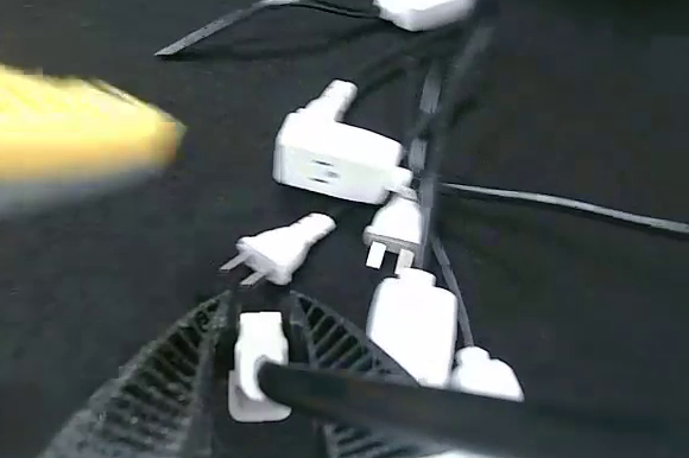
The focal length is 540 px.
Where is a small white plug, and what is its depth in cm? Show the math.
Location: (276, 252)
Edge pixels: (272, 230), (290, 280)
Span in the image = √((290 − 272)² + (280 − 230)²) = 53 px
True span ≈ 2.3 cm
Distance from the camera = focal length × true span ÷ span in the image = 540 × 2.3 ÷ 53 = 23.4 cm
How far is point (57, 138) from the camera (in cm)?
7.1
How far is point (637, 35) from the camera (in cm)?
31.4
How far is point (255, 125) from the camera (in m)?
0.27
